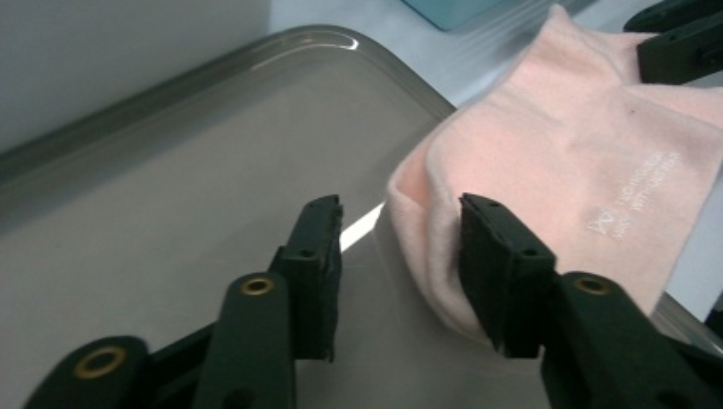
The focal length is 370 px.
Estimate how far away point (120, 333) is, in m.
0.101
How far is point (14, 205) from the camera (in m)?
0.113
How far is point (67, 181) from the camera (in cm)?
11.9
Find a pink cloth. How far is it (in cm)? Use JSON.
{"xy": [589, 147], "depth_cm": 12.3}
